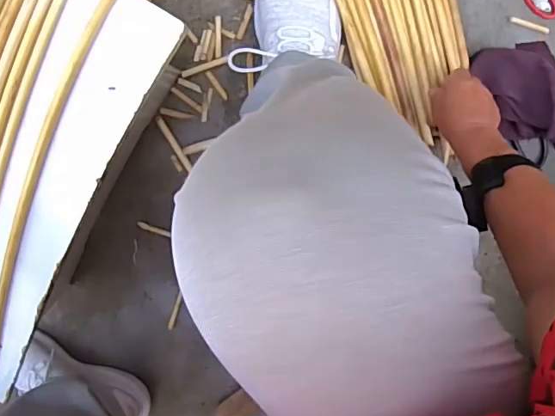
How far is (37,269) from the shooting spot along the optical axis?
1.413ft

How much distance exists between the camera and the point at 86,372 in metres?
0.641

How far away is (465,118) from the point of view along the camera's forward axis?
19.67 inches

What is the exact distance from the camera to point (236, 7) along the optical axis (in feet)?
1.993

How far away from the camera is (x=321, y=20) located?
0.573 m

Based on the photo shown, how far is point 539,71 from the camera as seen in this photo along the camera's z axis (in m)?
0.585

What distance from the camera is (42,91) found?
0.394m

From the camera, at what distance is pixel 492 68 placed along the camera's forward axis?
2.036ft

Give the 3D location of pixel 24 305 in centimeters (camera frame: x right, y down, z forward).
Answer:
(-23.2, 8.7, 43.5)

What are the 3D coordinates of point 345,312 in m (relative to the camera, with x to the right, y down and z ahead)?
(0.023, 0.036, 0.179)

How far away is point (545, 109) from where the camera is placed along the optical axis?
0.586m
